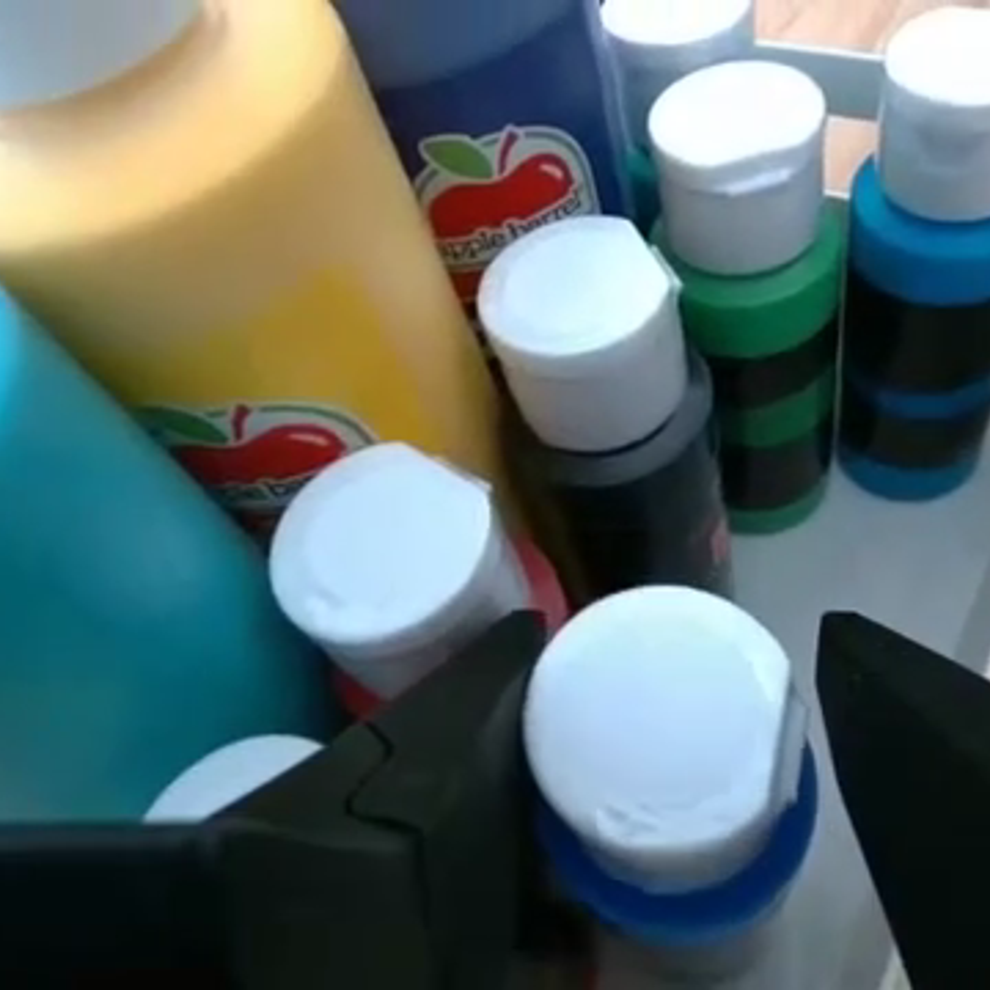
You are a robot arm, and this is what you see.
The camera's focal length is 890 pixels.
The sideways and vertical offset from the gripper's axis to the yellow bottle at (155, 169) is 2.1 in left and 2.2 in up.
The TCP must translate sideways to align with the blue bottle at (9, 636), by 2.4 in left.
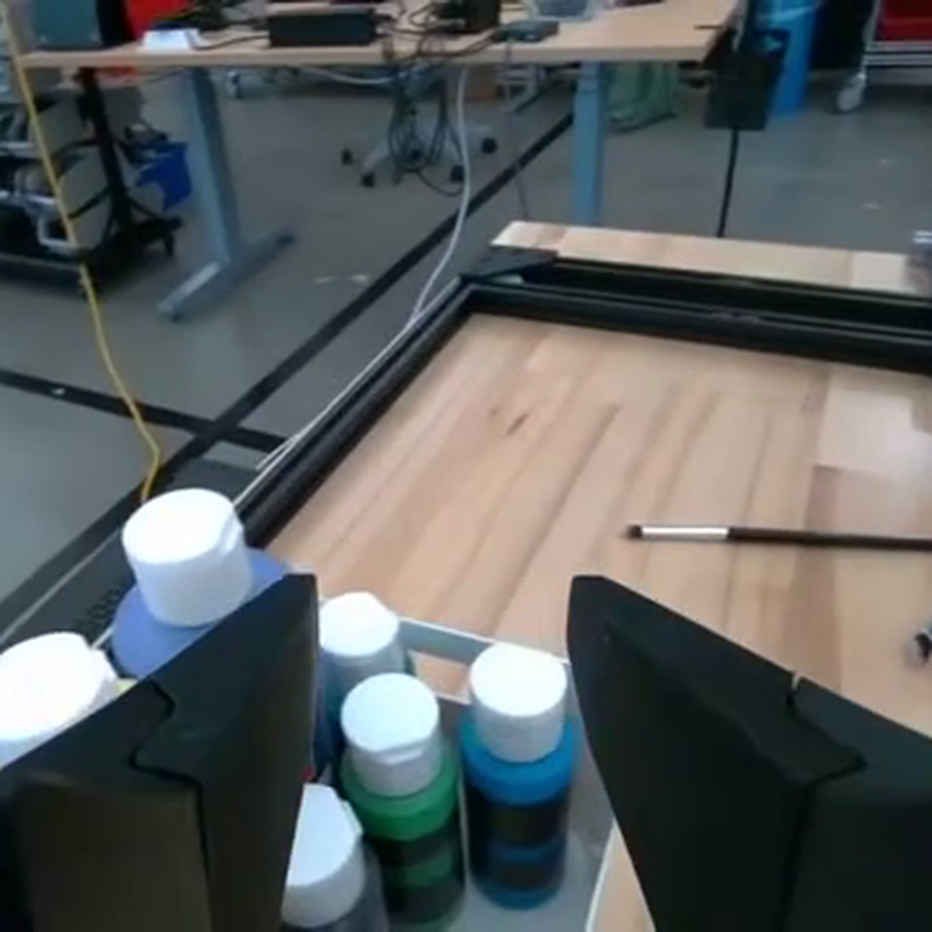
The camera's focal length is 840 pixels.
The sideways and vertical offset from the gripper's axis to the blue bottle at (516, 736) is 1.1 in right and 3.5 in down.
